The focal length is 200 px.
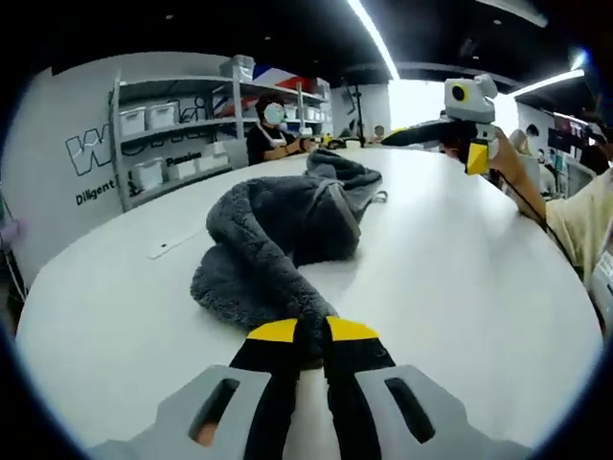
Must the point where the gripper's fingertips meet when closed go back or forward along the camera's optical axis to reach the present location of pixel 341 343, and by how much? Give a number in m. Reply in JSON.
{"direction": "back", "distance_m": 0.045}

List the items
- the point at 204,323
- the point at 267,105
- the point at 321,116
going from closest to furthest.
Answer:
the point at 204,323
the point at 267,105
the point at 321,116

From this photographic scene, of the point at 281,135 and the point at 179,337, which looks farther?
the point at 281,135

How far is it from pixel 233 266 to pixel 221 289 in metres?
0.02

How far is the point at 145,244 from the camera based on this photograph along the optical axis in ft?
0.87

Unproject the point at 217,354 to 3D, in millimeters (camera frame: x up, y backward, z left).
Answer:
(-81, -104, 60)

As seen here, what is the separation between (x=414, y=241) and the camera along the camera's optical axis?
0.686 ft

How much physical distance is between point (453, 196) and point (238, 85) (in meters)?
2.63

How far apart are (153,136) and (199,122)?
537 millimetres

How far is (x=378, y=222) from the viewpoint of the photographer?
0.865 feet

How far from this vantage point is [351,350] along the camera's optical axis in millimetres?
74

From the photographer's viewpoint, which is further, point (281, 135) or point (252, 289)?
point (281, 135)

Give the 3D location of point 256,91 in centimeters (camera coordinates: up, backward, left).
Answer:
(217.1, -258.0, 84.6)

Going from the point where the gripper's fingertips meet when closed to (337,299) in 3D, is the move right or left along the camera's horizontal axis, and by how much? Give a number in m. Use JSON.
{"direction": "right", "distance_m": 0.024}

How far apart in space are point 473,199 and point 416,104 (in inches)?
228.38

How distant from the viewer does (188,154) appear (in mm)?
2213

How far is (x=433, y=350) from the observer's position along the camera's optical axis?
9.1 cm

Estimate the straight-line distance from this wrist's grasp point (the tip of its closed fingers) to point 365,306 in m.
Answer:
0.04

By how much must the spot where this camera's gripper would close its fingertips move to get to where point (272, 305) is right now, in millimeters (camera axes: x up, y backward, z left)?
(1, 0, 22)

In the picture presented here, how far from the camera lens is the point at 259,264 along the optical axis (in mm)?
131

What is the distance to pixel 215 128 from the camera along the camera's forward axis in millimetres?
2441

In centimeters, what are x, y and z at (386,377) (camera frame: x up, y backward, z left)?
(-5.3, -5.5, -2.8)

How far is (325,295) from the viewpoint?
0.499 ft

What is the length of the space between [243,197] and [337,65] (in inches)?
214.19

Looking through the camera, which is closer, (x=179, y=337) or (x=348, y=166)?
(x=179, y=337)

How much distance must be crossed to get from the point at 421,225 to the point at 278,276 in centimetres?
21.0

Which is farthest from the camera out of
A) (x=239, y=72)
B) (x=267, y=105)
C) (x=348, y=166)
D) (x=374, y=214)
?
(x=239, y=72)
